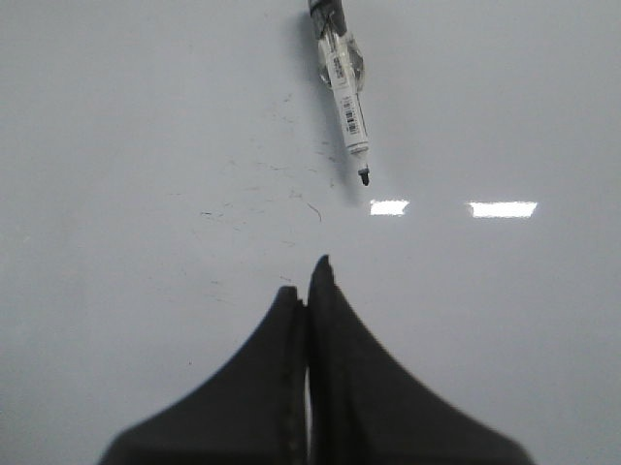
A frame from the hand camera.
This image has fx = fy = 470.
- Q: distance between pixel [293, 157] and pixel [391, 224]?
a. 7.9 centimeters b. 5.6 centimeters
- a
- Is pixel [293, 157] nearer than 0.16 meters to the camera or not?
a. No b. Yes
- a
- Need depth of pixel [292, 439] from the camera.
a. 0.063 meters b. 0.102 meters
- a
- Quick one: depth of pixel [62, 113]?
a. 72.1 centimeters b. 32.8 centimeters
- b
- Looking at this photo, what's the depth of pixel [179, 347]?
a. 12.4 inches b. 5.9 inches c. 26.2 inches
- a
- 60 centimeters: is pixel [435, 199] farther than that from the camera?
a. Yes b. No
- b
